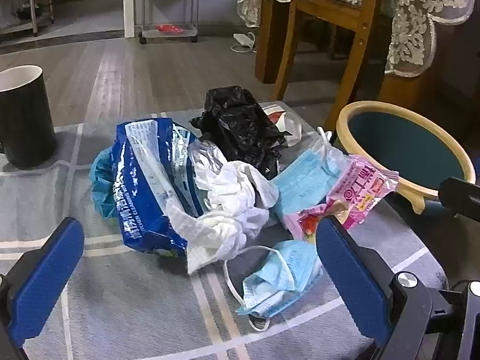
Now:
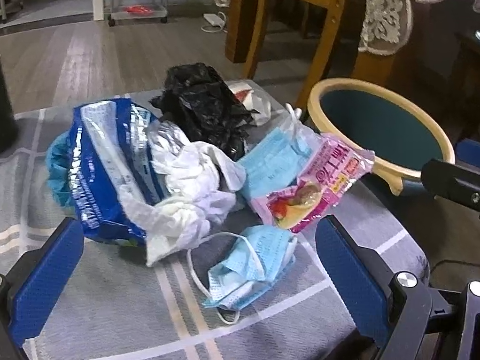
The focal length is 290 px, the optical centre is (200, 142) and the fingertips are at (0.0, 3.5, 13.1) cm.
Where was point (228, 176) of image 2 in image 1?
[263, 193]
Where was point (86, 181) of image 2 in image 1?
[130, 194]
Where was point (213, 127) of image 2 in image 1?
[249, 148]
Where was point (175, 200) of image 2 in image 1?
[215, 214]
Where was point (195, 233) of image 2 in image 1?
[233, 245]
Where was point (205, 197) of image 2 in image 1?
[244, 212]
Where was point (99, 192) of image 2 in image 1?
[142, 205]
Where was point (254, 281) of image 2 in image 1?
[285, 291]
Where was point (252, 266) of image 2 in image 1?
[283, 277]
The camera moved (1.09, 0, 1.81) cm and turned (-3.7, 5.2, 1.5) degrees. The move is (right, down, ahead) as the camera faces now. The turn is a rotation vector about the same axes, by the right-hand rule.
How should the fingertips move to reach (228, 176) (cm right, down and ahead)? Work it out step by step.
Match in image 1: (263, 193)
Lens distortion: small
With the camera's turn undone = (263, 193) rotated by (3.7, -5.2, -1.5) degrees = (236, 172)
Disparity in x = 236 - 228 = 8 px, too small to triangulate
Depth by eye: about 24.6 cm
Right of the camera = (x - centre x) * depth / focal length = (228 - 200) * 24.6 / 290 = 2.4 cm
Down from the camera = (y - centre y) * depth / focal length = (176 - 142) * 24.6 / 290 = 2.9 cm
Offset = (right, down, depth) - fingertips = (2.4, 2.9, 24.6) - (0.0, 3.5, 13.1) = (2.4, -0.6, 11.5) cm
Between the fingers? no
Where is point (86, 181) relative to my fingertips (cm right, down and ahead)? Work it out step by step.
Match in image 1: (130, 194)
Lens distortion: too large to triangulate
Depth by eye: about 22.3 cm
Right of the camera: about -9.3 cm
Down from the camera: about 3.2 cm
Offset = (right, down, depth) - fingertips = (-9.3, 3.2, 22.3) - (0.0, 3.5, 13.1) = (-9.3, -0.3, 9.2) cm
Between the fingers? no
